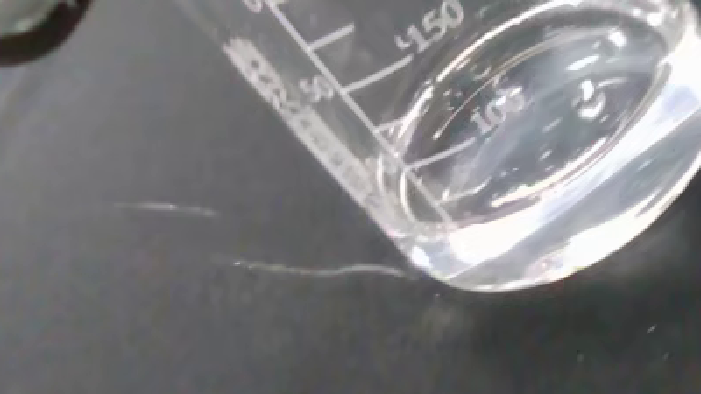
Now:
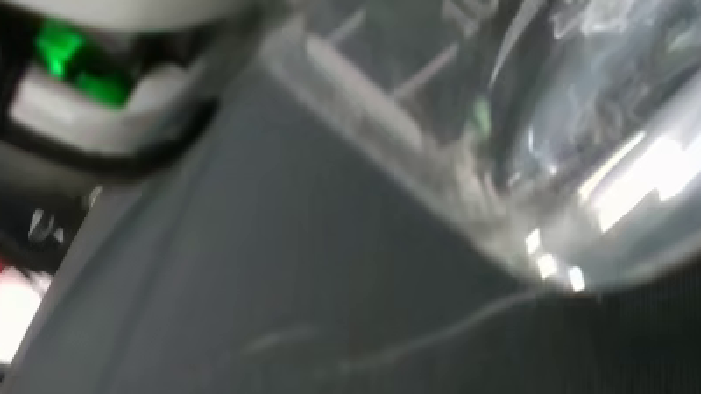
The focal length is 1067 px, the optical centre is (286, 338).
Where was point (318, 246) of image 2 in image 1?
[218, 133]
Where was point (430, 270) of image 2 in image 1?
[316, 207]
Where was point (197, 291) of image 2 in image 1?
[88, 118]
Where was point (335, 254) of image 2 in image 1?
[235, 151]
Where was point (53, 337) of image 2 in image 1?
out of view
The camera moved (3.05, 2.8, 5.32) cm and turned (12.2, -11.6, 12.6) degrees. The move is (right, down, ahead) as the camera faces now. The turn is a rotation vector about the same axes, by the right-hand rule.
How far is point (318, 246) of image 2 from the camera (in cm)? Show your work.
Match in image 1: (218, 133)
Lens distortion: small
Corrected for the turn = (218, 133) rotated by (-12.2, 11.6, -12.6) degrees = (416, 357)
Disparity in y = 357 - 246 = 111 px
Pixels from centre = 357 - 338 = 19 px
Depth = (focal length * move down - pixels from centre * move ahead) / disparity = (1067 * 2.8 - 19 * 5.32) / 111 = (2987.6 - 101.08) / 111 = 2886.52 / 111 = 26.0 cm
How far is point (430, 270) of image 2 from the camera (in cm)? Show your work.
Match in image 1: (316, 207)
Lens distortion: small
Corrected for the turn = (316, 207) rotated by (-12.2, 11.6, -12.6) degrees = (530, 406)
Disparity in y = 406 - 270 = 136 px
Pixels from centre = 406 - 338 = 68 px
Depth = (focal length * move down - pixels from centre * move ahead) / disparity = (1067 * 2.8 - 68 * 5.32) / 136 = (2987.6 - 361.76) / 136 = 2625.84 / 136 = 19.3 cm
